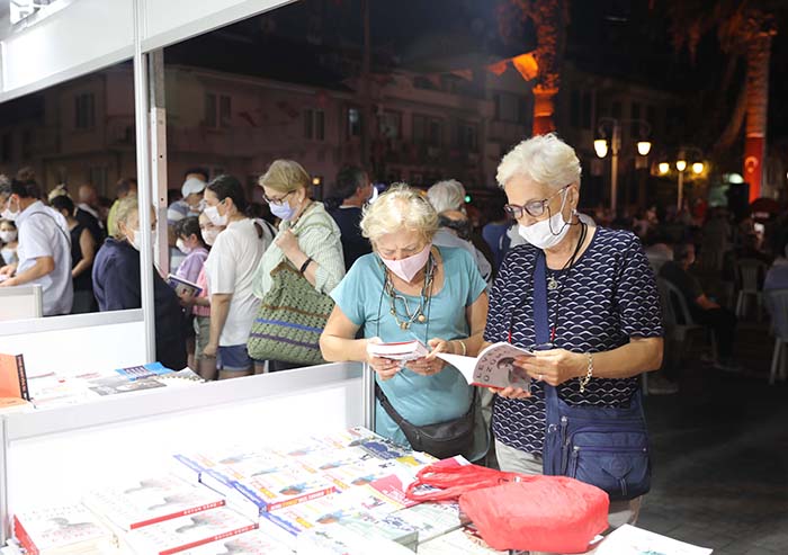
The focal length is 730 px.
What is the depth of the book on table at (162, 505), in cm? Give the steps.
Endpoints: (84, 501), (224, 504)
True span ≈ 29.3 cm
Span in pixels = √((224 − 84)² + (504 − 501)²) = 140 px
Distance from the camera = focal length × true span ÷ span in pixels = 730 × 29.3 ÷ 140 = 152.8 cm
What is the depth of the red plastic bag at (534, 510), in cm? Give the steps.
Endpoints: (460, 509), (609, 517)
True span ≈ 27.2 cm
Span in pixels = √((609 − 460)² + (517 − 509)²) = 149 px
Distance from the camera = focal length × true span ÷ span in pixels = 730 × 27.2 ÷ 149 = 133.3 cm
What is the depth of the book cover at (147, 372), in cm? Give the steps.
Endpoints: (115, 369), (172, 371)
True span ≈ 20.3 cm
Span in pixels = √((172 − 115)² + (371 − 369)²) = 57 px
Distance from the camera = focal length × true span ÷ span in pixels = 730 × 20.3 ÷ 57 = 260.0 cm
